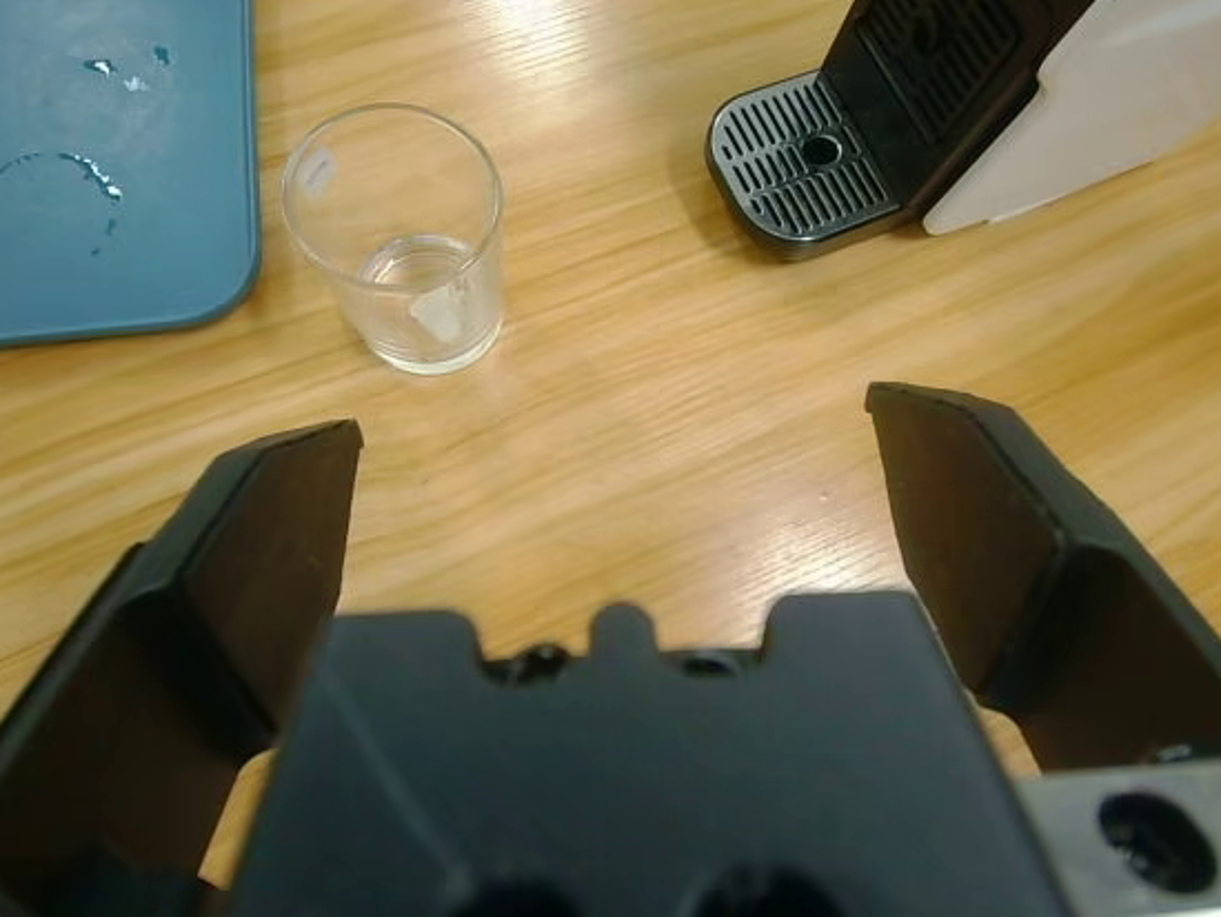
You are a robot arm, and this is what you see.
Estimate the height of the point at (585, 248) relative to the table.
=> Its height is 0.0 in.
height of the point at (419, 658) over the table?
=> It's 8.9 in up.
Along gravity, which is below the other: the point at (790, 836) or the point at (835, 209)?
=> It's the point at (835, 209).
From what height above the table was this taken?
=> It's 11.1 in up.
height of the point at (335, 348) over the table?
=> It's 0.0 in up.
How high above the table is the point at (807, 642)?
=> Its height is 9.0 in.
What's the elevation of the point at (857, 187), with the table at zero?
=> It's 1.0 in up.
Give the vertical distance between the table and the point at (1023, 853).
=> It's 9.4 in up.
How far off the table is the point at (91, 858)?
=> Its height is 8.2 in.
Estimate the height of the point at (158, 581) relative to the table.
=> It's 8.1 in up.
